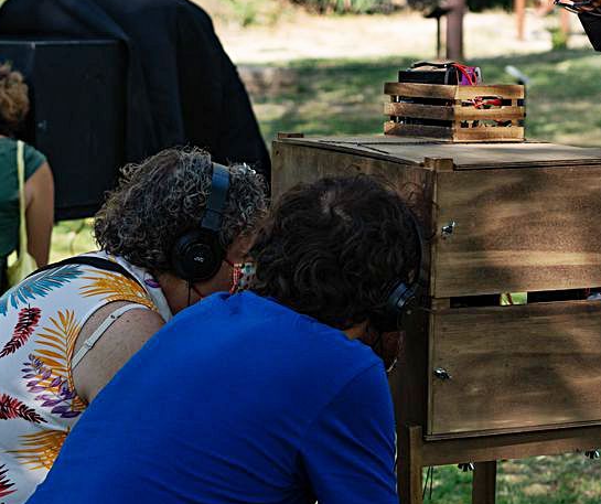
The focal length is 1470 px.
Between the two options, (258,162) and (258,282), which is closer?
(258,282)

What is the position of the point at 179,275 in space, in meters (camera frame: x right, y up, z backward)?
(-0.21, -0.04, -2.59)

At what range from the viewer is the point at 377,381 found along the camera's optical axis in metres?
2.08

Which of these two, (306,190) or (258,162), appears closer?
(306,190)

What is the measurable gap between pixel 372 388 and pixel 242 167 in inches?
28.7

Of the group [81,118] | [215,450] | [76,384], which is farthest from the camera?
[81,118]

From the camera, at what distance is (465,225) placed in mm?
2316

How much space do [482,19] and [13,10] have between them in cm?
1770

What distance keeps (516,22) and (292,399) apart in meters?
19.0

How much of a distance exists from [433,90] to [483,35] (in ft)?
57.5

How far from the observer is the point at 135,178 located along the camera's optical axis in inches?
105

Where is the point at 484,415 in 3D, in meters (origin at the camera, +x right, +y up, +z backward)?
(0.30, -0.26, -2.38)

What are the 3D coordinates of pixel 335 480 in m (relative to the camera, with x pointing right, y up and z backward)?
(0.05, -0.32, -2.06)

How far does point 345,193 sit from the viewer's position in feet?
7.02

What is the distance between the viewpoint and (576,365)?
2.42 metres

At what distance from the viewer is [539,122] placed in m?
12.7

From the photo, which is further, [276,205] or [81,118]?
[81,118]

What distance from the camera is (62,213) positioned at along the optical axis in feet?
17.6

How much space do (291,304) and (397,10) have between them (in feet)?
74.2

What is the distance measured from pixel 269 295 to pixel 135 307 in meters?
0.43

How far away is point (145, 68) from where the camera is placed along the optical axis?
18.0 ft

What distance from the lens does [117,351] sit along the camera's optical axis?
2.46 m

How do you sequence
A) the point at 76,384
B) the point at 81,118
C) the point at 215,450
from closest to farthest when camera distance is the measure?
the point at 215,450
the point at 76,384
the point at 81,118
